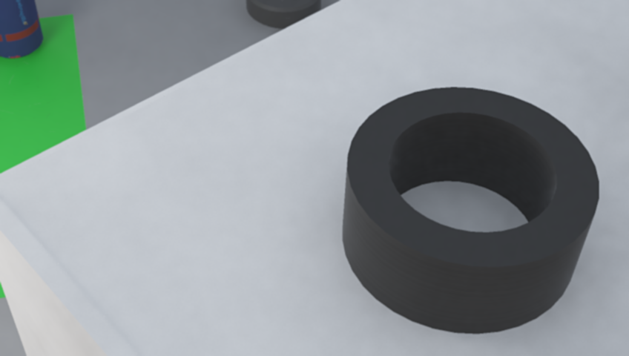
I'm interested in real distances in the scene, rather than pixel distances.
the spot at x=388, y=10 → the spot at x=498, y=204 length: 17.1 cm
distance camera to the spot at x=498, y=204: 47.2 cm
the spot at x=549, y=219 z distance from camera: 40.1 cm
